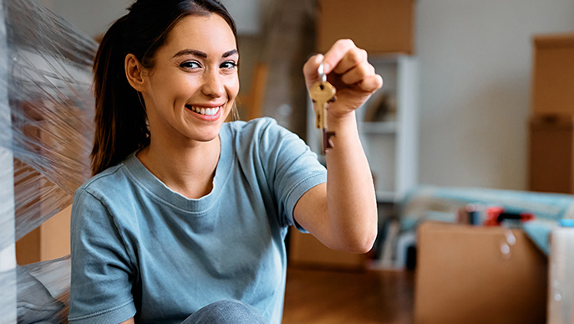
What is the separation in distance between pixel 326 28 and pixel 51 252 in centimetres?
276

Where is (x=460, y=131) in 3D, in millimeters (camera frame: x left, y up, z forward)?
(-1041, 180, 3868)

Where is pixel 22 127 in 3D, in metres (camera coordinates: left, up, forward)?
(0.34, 0.04, 0.81)

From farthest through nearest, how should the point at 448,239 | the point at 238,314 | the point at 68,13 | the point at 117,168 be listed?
the point at 68,13
the point at 448,239
the point at 117,168
the point at 238,314

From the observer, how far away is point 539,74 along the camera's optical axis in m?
3.08

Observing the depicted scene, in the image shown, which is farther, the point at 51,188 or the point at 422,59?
the point at 422,59

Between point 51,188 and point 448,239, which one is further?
point 448,239

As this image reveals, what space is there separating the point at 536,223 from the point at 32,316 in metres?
1.75

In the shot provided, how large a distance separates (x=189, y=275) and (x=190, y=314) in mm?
59

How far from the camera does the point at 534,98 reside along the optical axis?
3112 millimetres

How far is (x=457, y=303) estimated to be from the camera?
7.13 ft

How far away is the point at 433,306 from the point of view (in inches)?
86.6

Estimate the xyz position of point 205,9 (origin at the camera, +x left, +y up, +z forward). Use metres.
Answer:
(0.12, 0.22, 0.93)

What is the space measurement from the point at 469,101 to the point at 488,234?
1.83 m

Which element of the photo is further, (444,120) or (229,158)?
(444,120)

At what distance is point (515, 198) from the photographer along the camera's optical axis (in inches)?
100

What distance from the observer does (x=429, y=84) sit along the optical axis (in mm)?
3910

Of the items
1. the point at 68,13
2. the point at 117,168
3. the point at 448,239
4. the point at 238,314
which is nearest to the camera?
the point at 238,314

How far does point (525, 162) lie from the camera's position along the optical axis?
3.74 meters

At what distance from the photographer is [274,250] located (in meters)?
1.02

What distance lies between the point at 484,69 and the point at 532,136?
2.31 feet

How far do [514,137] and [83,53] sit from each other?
3.12 m

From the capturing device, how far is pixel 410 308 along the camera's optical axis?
8.35 feet
